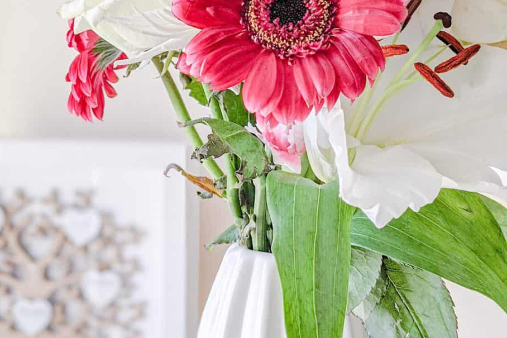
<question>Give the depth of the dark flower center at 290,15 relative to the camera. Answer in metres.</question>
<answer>The camera is 0.400 metres from the dark flower center at 290,15.</answer>
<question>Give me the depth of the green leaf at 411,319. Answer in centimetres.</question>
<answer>The green leaf at 411,319 sits about 45.8 centimetres away.</answer>
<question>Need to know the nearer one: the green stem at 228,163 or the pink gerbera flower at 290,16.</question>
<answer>The closer one is the pink gerbera flower.</answer>
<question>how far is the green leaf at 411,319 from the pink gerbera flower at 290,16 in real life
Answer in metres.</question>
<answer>Estimated: 0.155 metres.</answer>
